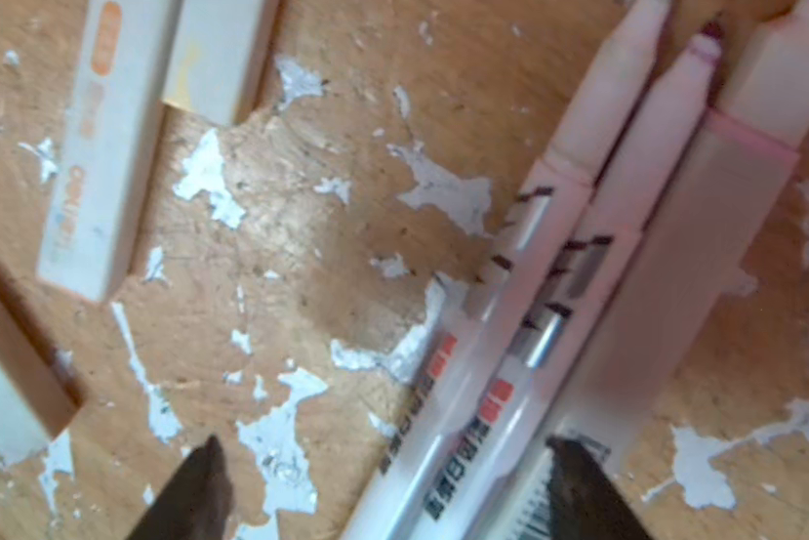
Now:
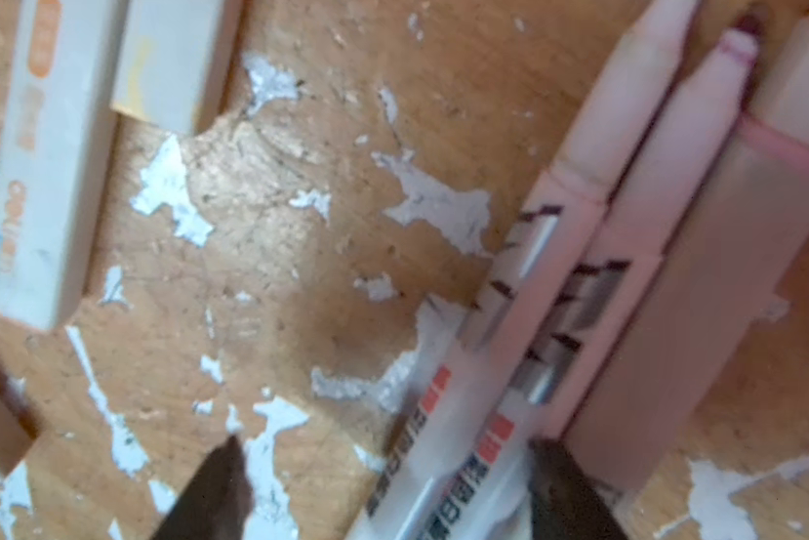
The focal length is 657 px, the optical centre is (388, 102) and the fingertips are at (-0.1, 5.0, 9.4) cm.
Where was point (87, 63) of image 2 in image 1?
[142, 63]
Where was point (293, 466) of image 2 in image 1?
[313, 432]
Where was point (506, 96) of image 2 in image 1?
[505, 93]
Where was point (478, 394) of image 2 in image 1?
[480, 360]
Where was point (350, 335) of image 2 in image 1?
[366, 310]
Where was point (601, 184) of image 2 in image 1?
[588, 168]
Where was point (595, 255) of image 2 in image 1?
[583, 232]
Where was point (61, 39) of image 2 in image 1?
[121, 42]
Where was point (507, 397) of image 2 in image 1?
[506, 362]
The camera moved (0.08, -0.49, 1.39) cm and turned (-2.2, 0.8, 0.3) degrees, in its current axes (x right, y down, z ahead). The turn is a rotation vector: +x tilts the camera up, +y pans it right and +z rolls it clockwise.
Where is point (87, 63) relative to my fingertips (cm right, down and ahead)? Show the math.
Same point in image 1: (142, 63)
Lens distortion: small
Without the rotation = (142, 63) rotated by (2.2, -0.8, -0.3) degrees = (130, 39)
Disparity in x = 130 - 87 = 43 px
Pixels from centre = 130 - 388 = -258 px
Depth = (focal length × move right - pixels from centre × move ahead) / disparity = (657 × 0.08 - (-258) × 1.39) / 43 = (52.56 - (-358.62)) / 43 = 411.18 / 43 = 9.6 cm
Right of the camera = (x - centre x) × depth / focal length = (87 - 388) × 9.6 / 657 = -4.4 cm
Down from the camera = (y - centre y) × depth / focal length = (63 - 102) × 9.6 / 657 = -0.6 cm
Offset = (right, down, depth) - fingertips = (-4.4, -0.6, 9.6) - (-0.1, 5.0, 9.4) = (-4.3, -5.6, 0.2) cm
Would closing now pinch that exact spot? no
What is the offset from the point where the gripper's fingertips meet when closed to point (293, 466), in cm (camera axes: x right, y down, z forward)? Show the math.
Same point in image 1: (313, 432)
Lens distortion: small
Without the rotation = (313, 432) rotated by (2.2, -0.8, -0.3) degrees = (307, 402)
Disparity in y = 402 - 466 = -64 px
Pixels from centre = 402 - 102 = 300 px
Depth = (focal length × move down - pixels from centre × move ahead) / disparity = (657 × (-0.49) - 300 × 1.39) / (-64) = (-321.93 - 417) / (-64) = -738.93 / (-64) = 11.5 cm
Right of the camera ≈ -1.7 cm
Down from the camera ≈ 6.0 cm
Offset = (right, down, depth) - fingertips = (-1.7, 6.0, 11.5) - (-0.1, 5.0, 9.4) = (-1.6, 1.0, 2.1) cm
Would closing now pinch that exact spot? maybe
